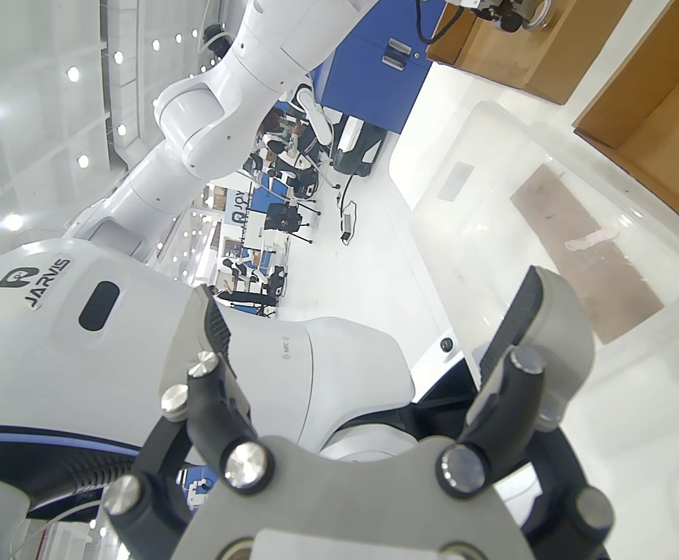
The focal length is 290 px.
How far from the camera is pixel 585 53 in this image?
0.939 ft

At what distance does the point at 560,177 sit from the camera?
32.3 cm

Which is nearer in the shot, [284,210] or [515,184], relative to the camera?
[515,184]

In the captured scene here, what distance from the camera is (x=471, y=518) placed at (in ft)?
0.166

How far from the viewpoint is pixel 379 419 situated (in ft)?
1.568

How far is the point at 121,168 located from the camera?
184.04 inches

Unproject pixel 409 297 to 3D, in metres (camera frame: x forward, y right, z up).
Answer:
(1.572, 0.394, -0.091)

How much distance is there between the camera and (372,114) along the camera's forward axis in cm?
124.2

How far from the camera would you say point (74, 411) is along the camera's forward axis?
26.3cm

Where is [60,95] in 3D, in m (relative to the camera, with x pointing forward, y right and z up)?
(3.236, -3.350, 2.202)

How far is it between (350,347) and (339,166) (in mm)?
1756

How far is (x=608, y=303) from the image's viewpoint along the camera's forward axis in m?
0.264

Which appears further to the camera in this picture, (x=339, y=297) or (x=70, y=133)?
(x=70, y=133)

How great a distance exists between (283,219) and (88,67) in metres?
3.455

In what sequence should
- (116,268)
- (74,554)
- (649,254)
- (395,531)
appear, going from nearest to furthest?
1. (395,531)
2. (649,254)
3. (116,268)
4. (74,554)

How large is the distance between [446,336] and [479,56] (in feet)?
2.503

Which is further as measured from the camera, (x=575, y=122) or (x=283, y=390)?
(x=283, y=390)

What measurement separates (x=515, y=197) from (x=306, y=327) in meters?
0.368

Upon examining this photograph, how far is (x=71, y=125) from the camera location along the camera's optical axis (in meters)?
3.530

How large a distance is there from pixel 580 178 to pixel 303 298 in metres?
2.923

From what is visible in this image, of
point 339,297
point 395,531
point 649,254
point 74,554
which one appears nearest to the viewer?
point 395,531

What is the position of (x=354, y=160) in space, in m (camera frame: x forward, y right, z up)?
(1.983, 0.125, 0.830)

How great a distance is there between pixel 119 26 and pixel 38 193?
2.553 m
